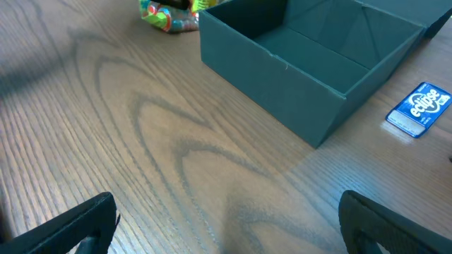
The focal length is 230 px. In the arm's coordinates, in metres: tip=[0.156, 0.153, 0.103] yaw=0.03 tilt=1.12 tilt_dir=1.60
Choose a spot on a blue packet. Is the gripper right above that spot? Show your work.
Blue packet: at (413, 116)
Spot straight below the gripper: below the image
Offset right in the image: about 0.212 m
Offset up in the image: about 0.139 m
Image right, in the arm's axes = (cos(yaw), sin(yaw)) = (cos(0.03), sin(0.03)) = (1.000, 0.030)
Image up, in the arm's axes = (-sin(yaw), cos(yaw)) = (-0.030, 1.000)
Move = offset right * image right + offset up * image up = 0.212 * (1.000, 0.030) + 0.139 * (-0.030, 1.000) = (0.208, 0.145) m
Target = tip + move = (0.156, 0.153) + (0.208, 0.145) = (0.364, 0.298) m
Distance to move = sqrt(0.208^2 + 0.145^2) = 0.254 m
Lined up (within 0.02 m)? 0.254 >= 0.02, so no
